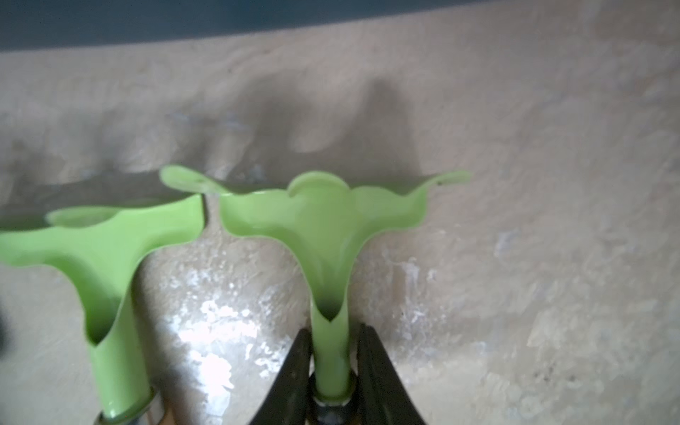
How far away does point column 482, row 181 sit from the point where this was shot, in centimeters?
9.0 cm

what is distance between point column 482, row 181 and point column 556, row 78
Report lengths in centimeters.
4.1 cm

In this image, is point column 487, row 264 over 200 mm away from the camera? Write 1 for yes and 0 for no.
0

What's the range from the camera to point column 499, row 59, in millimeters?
83 mm

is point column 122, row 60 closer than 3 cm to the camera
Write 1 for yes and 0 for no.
0

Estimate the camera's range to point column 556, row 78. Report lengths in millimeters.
85 mm

